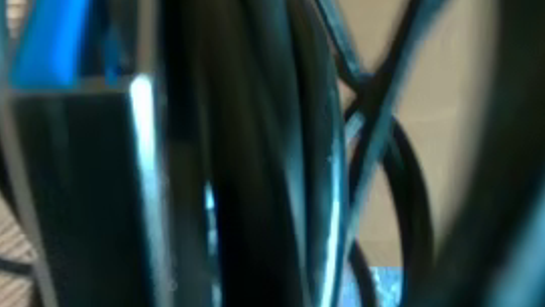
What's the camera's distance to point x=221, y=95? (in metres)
The camera is 0.073 metres from point x=221, y=95.
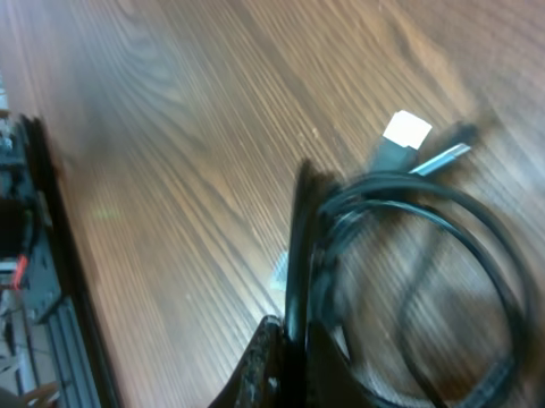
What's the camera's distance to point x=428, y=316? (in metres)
The camera is 0.186 metres from point x=428, y=316.
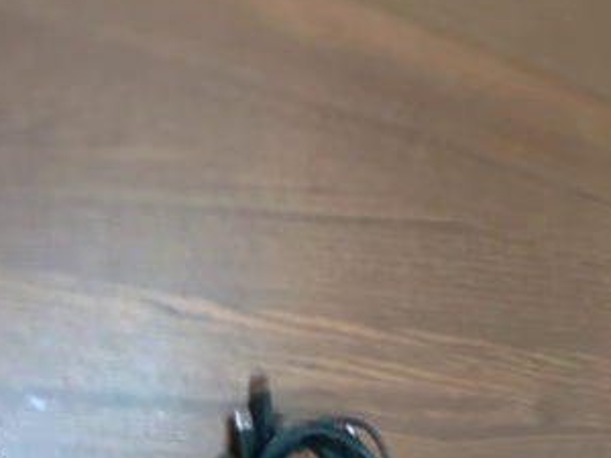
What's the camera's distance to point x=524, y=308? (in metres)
The camera is 0.668 metres from point x=524, y=308.
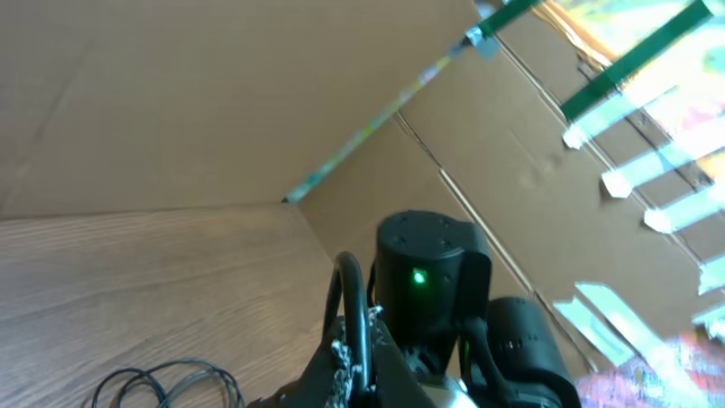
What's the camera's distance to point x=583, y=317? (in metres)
The camera is 0.851 metres from point x=583, y=317.
